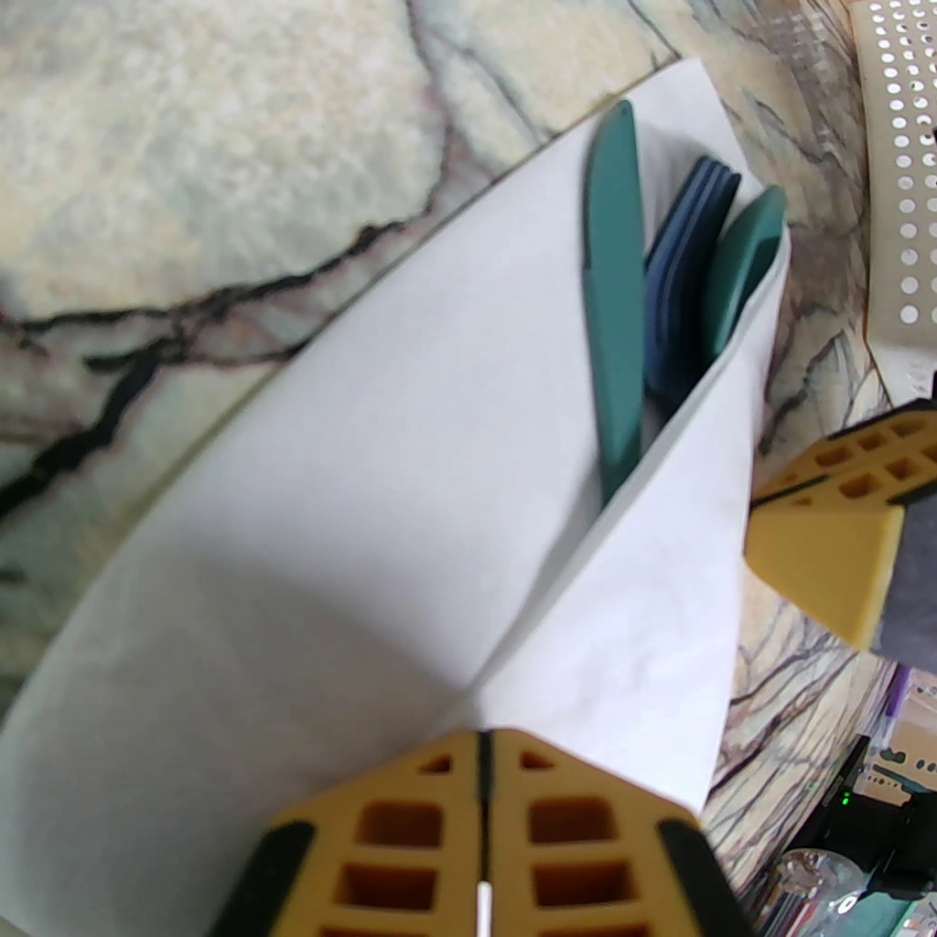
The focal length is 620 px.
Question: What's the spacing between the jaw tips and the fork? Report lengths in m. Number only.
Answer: 0.093

